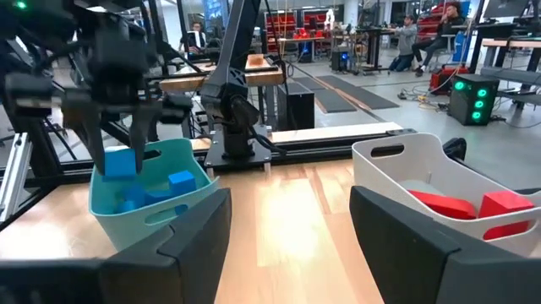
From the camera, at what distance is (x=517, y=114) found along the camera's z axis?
305.5 cm

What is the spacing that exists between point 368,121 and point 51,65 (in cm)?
317.3

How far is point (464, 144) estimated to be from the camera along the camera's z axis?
0.490 meters

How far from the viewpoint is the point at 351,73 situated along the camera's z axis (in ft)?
17.657

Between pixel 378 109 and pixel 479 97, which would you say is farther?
pixel 378 109

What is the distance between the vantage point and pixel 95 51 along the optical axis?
275mm

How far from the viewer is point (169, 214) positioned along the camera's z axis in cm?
31.1

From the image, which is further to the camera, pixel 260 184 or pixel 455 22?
pixel 455 22

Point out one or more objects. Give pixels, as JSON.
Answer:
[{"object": "block", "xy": [120, 162]}]

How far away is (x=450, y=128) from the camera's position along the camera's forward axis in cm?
281.6

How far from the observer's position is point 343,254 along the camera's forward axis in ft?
1.025

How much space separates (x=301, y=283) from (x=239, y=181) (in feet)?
0.754

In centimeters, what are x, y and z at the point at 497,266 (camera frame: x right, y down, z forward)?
(4.0, 2.0, 4.7)

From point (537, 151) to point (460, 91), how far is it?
100.0cm

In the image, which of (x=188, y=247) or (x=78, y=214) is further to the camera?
(x=78, y=214)

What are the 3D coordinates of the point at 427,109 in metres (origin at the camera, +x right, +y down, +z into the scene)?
(1.985, -0.507, 3.412)

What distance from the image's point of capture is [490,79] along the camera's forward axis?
2.781m

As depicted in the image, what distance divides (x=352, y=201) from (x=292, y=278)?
0.217m
